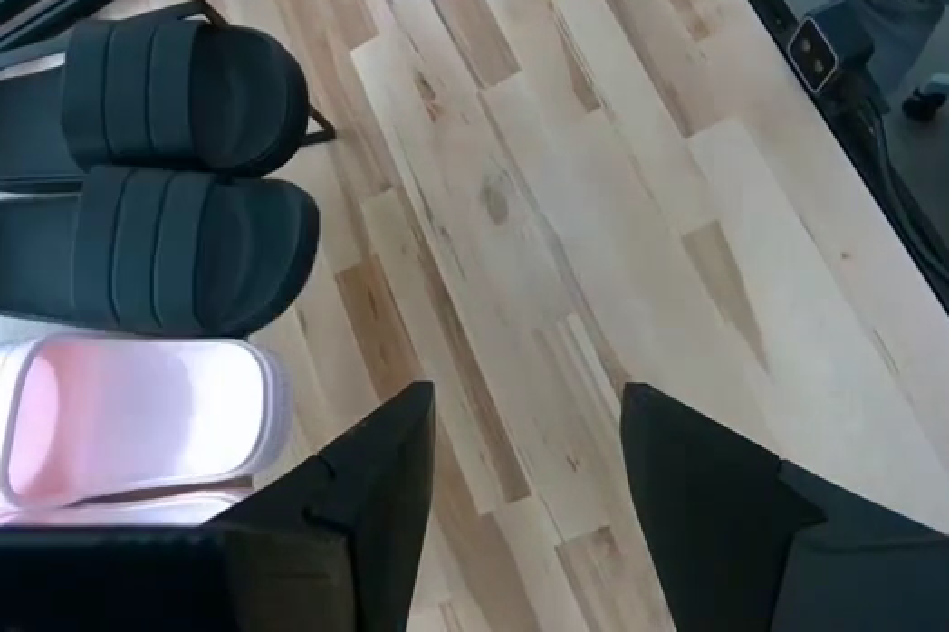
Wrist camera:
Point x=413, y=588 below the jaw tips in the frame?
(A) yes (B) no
A
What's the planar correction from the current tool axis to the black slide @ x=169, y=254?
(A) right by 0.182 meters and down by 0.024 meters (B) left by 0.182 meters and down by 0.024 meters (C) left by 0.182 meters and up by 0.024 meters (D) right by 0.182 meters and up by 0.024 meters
B
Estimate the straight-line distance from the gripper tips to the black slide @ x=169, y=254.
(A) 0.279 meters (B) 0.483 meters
A
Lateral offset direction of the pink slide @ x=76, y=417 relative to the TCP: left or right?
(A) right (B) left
B
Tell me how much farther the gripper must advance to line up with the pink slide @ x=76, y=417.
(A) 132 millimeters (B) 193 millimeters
B
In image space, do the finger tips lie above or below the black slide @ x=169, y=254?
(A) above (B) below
B
